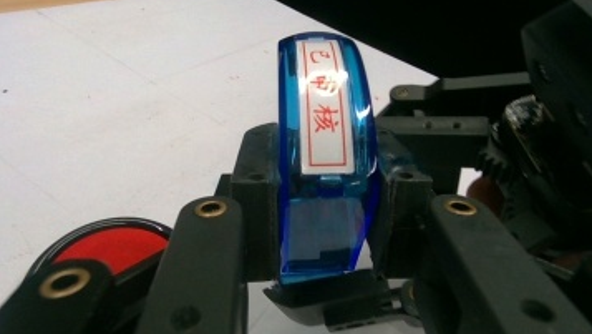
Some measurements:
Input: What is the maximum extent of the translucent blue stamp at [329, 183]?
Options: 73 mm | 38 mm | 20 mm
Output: 73 mm
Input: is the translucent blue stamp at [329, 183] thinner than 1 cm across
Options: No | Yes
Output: No
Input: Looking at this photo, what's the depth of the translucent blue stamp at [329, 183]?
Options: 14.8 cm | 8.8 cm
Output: 8.8 cm
